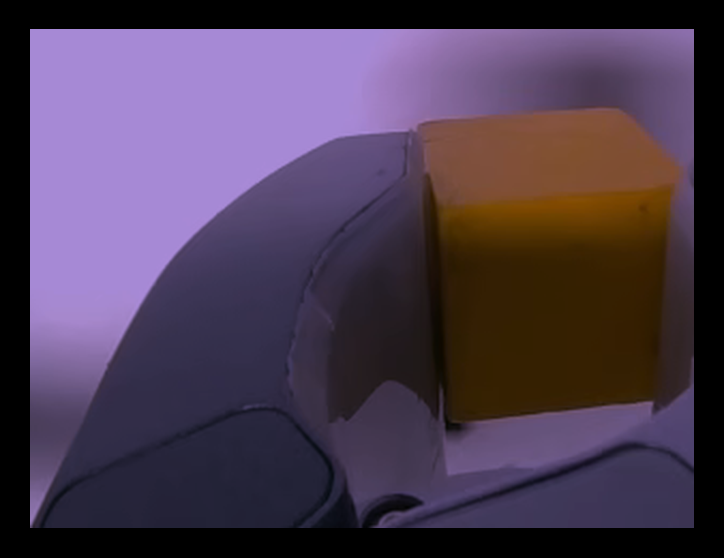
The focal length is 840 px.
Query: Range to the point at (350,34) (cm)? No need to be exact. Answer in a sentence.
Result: It's 27 centimetres away.
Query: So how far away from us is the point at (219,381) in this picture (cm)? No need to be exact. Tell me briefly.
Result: Depth: 8 centimetres.
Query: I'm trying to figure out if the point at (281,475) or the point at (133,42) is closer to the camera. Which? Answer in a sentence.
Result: That's the point at (281,475).
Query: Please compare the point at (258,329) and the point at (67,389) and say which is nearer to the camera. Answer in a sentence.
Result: That's the point at (258,329).
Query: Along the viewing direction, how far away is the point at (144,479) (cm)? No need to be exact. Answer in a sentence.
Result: It's 7 centimetres away.
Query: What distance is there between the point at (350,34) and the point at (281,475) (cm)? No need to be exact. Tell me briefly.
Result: Just about 22 centimetres.
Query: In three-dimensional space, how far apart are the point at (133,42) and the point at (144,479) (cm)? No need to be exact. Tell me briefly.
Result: 23 centimetres or so.
